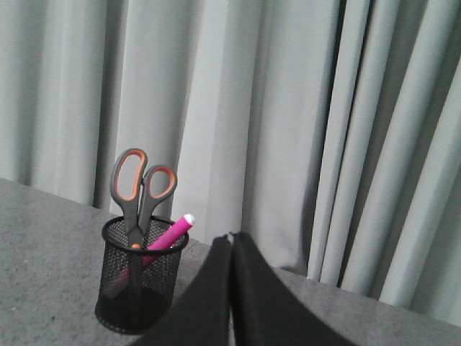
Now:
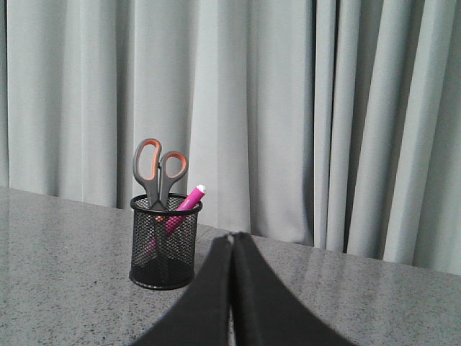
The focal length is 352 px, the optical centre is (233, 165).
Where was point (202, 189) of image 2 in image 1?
[190, 220]
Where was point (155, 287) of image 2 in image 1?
[123, 331]
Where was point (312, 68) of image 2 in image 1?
[329, 79]
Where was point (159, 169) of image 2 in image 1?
[142, 186]
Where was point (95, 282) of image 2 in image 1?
[53, 318]
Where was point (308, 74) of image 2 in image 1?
[324, 86]
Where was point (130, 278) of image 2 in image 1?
[95, 314]
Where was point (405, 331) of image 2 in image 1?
out of view
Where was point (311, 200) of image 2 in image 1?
[309, 224]
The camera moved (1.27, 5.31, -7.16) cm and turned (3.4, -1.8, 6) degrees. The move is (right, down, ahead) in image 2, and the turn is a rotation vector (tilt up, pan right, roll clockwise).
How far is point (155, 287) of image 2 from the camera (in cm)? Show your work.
Same point in image 1: (123, 331)
Lens distortion: small
Corrected for the turn = (123, 331) rotated by (-3.4, 1.8, -6) degrees = (151, 366)
Shift in y = 366 - 287 = 79 px
Pixels from centre = 366 - 165 = 201 px
Depth = (focal length * move down - pixels from centre * move ahead) / shift = (352 * 5.31 - 201 * (-7.16)) / 79 = (1869.12 - (-1439.16)) / 79 = 3308.28 / 79 = 41.9 cm
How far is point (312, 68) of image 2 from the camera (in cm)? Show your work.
Same point in image 1: (329, 79)
Lens distortion: small
Corrected for the turn = (329, 79) rotated by (-3.4, 1.8, -6) degrees = (331, 90)
Shift in y = 90 - 68 = 22 px
Pixels from centre = 90 - 165 = -75 px
Depth = (focal length * move down - pixels from centre * move ahead) / shift = (352 * 5.31 - (-75) * (-7.16)) / 22 = (1869.12 - 537) / 22 = 1332.12 / 22 = 60.6 cm
